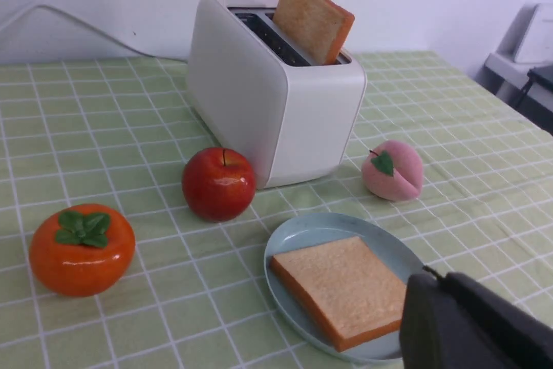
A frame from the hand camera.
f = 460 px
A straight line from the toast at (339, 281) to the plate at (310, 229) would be 0.10 m long.
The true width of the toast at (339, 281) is 0.11 m.
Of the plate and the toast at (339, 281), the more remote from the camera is the plate.
